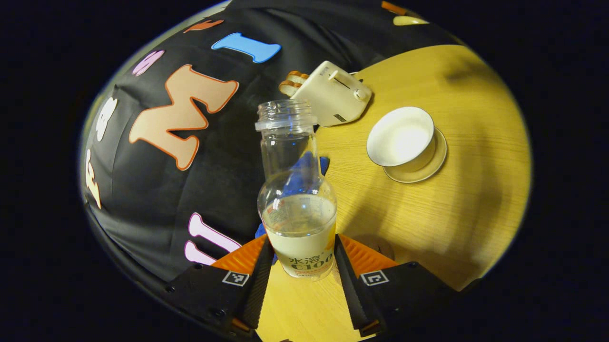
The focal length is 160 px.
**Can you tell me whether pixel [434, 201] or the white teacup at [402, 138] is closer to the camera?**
Pixel [434, 201], it seems.

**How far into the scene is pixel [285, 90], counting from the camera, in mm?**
About 336 millimeters.

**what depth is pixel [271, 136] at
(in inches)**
Its depth is about 3.2 inches.

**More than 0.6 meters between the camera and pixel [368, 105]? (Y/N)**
N

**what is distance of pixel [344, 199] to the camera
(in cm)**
About 22.9 centimeters.

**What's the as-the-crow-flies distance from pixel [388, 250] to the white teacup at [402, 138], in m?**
About 0.145 meters, straight-line.

